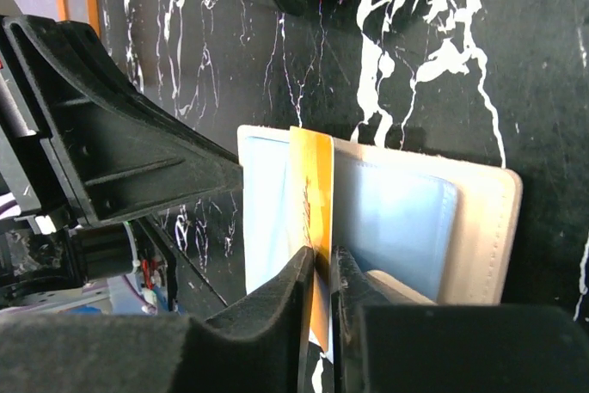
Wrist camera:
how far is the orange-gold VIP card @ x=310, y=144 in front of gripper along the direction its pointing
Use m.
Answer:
About 0.028 meters.
